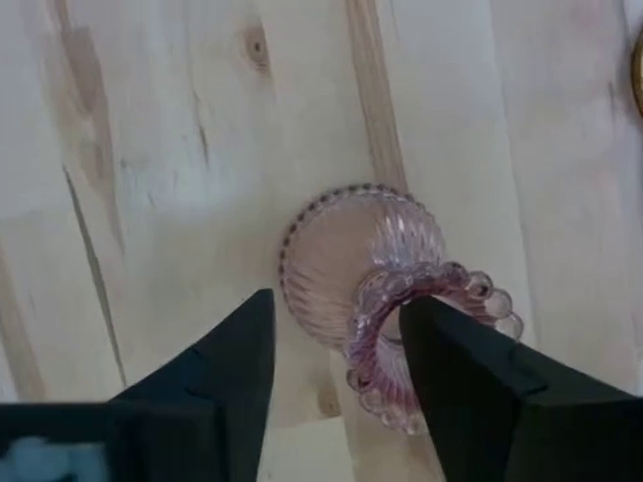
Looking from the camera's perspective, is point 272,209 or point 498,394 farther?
point 272,209

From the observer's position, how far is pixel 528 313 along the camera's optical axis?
7.41 inches

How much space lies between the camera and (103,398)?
0.180 meters

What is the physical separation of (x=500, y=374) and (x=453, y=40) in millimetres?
145

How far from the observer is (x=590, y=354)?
0.193 m

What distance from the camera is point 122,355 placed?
0.585 ft

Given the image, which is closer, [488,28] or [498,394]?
[498,394]

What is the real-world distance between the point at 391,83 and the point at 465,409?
13.2cm

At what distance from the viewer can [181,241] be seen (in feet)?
0.570

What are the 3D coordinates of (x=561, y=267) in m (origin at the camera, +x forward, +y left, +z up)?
(0.186, -0.101, -0.011)

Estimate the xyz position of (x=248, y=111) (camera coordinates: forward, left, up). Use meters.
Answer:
(0.169, 0.029, 0.050)

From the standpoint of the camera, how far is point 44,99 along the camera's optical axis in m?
0.163

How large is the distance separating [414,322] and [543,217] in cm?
11.5

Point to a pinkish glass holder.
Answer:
[365, 284]

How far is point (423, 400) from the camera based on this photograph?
0.093 metres

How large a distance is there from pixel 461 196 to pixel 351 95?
60mm

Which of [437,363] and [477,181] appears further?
[477,181]

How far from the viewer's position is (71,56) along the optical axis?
16.2 centimetres
